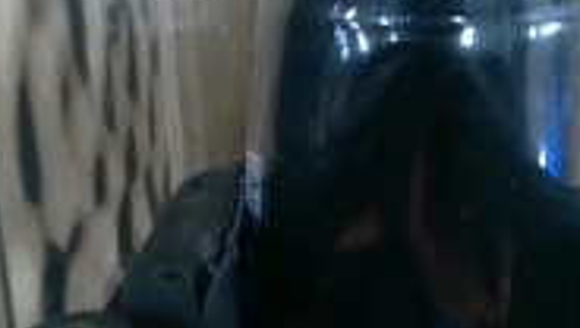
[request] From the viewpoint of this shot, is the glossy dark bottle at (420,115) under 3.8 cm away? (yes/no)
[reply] no
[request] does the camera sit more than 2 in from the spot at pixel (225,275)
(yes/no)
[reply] yes
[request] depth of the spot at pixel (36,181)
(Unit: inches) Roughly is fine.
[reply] About 6 in from the camera.
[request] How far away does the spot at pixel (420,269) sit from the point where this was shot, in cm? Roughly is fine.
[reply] Somewhere near 8 cm.
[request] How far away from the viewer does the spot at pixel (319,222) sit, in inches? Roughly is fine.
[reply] That's 3 in.
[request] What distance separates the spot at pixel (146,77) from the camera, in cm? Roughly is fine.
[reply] Its depth is about 14 cm.
